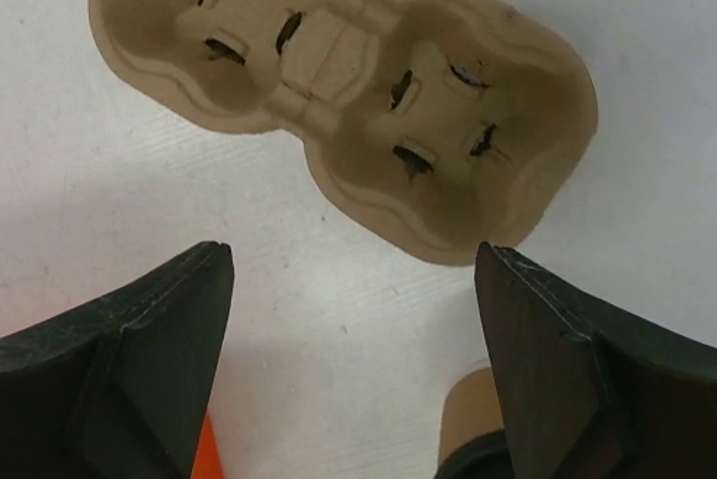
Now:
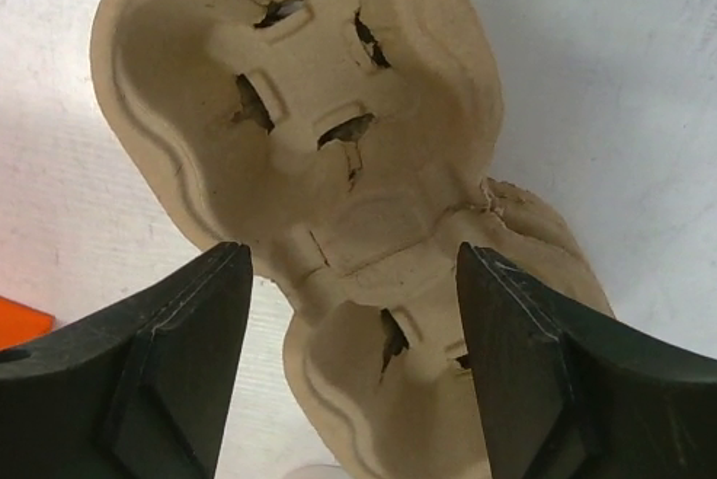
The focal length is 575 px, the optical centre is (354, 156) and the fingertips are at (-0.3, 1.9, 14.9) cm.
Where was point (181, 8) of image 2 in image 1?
out of view
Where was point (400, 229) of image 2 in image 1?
[327, 31]
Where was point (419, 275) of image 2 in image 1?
[356, 53]
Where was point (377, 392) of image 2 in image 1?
[410, 189]
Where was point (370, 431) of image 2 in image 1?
[417, 215]
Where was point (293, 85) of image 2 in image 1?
[241, 26]
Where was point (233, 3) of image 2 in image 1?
out of view
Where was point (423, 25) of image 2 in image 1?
out of view
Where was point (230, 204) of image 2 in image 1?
[225, 96]
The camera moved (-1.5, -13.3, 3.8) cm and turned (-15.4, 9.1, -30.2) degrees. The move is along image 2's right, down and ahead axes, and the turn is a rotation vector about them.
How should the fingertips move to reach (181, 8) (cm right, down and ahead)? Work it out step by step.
Match in image 1: out of view, so can't triangulate
Estimated depth ≈ 16.5 cm
Right of the camera = (x − centre x) × depth ÷ focal length = (181 − 354) × 16.5 ÷ 575 = -5.0 cm
Down from the camera = (y − centre y) × depth ÷ focal length = (8 − 156) × 16.5 ÷ 575 = -4.2 cm
Offset = (right, down, depth) − fingertips = (-5.0, -4.2, 16.5) − (-0.3, 1.9, 14.9) = (-4.7, -6.1, 1.6) cm
If I closed now, would that point be between the fingertips? no
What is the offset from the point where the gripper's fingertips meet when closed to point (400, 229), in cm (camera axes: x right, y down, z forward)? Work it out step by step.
Match in image 1: (327, 31)
Lens distortion: small
With the camera's turn undone = (327, 31) rotated by (15.4, -9.1, 30.2) degrees = (349, -162)
Parallax in y = -162 − 229 = -391 px
Pixels from centre = -162 − 156 = -318 px
Depth = (focal length × move down − pixels from centre × move ahead) ÷ parallax = (575 × (-13.3) − (-318) × 3.8) ÷ (-391) = (-7647.5 − (-1208.4)) ÷ (-391) = -6439.1 ÷ (-391) = 16.5 cm
Right of the camera = (x − centre x) × depth ÷ focal length = (400 − 354) × 16.5 ÷ 575 = 1.3 cm
Down from the camera = (y − centre y) × depth ÷ focal length = (229 − 156) × 16.5 ÷ 575 = 2.1 cm
Offset = (right, down, depth) − fingertips = (1.3, 2.1, 16.5) − (-0.3, 1.9, 14.9) = (1.6, 0.2, 1.6) cm
If I closed now, would that point be between the fingertips? maybe
